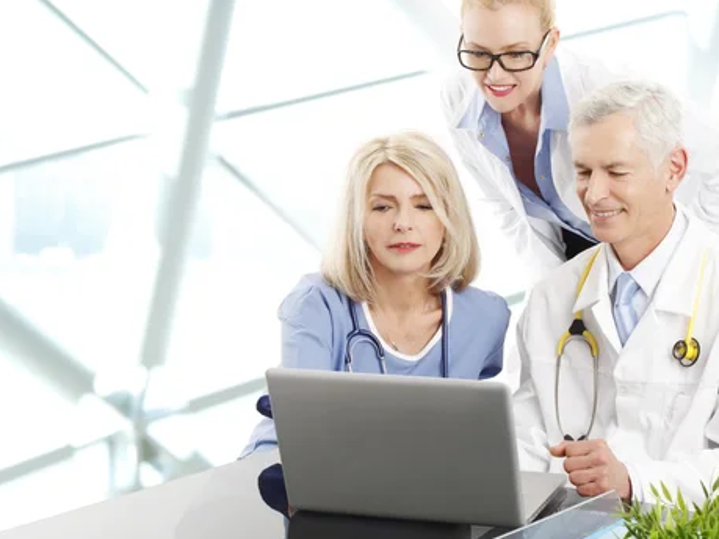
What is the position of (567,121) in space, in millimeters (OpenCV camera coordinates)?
(481, -342, 2657)

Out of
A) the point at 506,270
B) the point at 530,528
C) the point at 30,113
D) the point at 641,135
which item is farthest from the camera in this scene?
the point at 506,270

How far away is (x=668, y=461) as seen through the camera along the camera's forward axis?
2073 mm

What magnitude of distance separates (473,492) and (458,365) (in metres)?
0.80

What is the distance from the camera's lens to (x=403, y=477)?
5.03ft

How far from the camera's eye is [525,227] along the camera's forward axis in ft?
9.75

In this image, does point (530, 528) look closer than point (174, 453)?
Yes

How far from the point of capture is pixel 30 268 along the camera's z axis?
12.0ft

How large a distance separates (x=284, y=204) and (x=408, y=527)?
2778 mm

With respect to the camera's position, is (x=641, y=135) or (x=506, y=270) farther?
(x=506, y=270)

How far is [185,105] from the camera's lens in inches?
154

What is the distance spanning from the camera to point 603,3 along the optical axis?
461 cm

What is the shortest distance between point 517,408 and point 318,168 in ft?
6.79

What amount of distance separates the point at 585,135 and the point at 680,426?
23.1 inches

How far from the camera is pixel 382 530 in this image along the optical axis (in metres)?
1.52

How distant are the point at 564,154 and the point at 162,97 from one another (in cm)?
164

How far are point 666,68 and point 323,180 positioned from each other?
1.58m

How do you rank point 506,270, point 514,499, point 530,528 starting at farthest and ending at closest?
1. point 506,270
2. point 514,499
3. point 530,528

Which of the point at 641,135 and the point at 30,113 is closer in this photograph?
the point at 641,135

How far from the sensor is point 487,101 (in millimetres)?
2693

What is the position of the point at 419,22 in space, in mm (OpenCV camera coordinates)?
(222, -921, 4308)

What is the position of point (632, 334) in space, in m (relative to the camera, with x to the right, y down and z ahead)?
(0.53, 0.13, 2.22)

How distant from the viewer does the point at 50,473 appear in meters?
3.78
